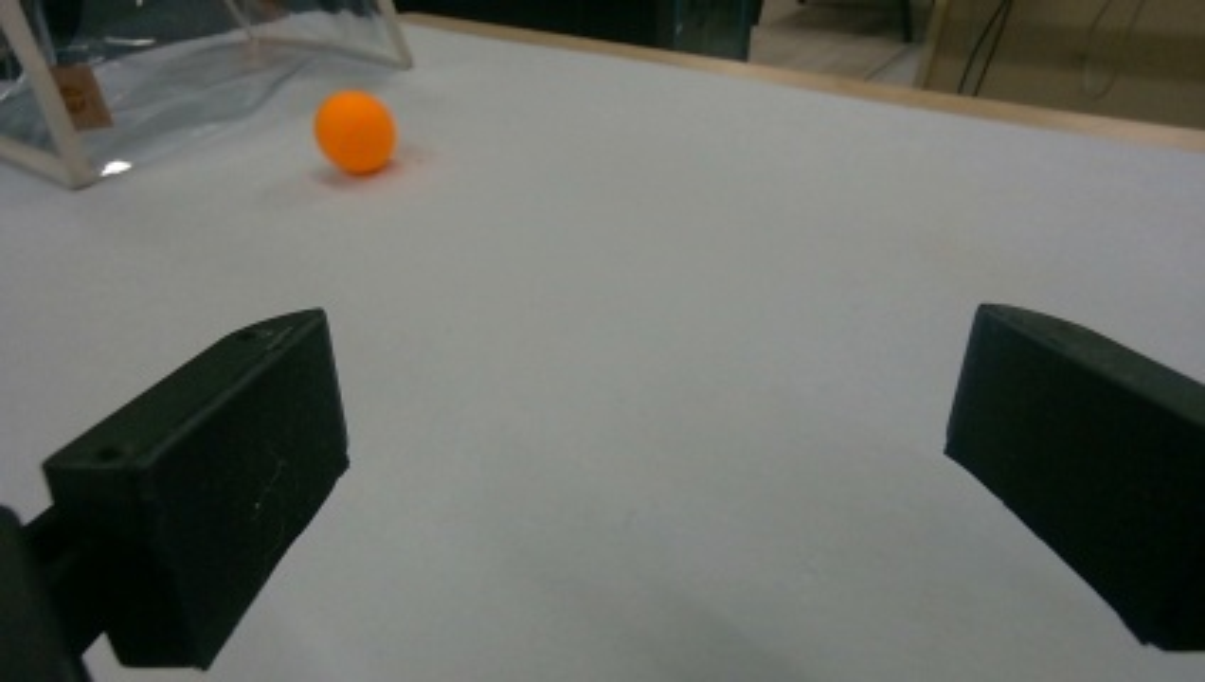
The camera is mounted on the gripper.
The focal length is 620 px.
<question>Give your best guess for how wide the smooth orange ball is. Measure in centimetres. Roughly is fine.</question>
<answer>4</answer>
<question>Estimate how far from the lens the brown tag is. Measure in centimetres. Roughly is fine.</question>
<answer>31</answer>
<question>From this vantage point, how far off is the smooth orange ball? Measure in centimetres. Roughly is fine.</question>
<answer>31</answer>
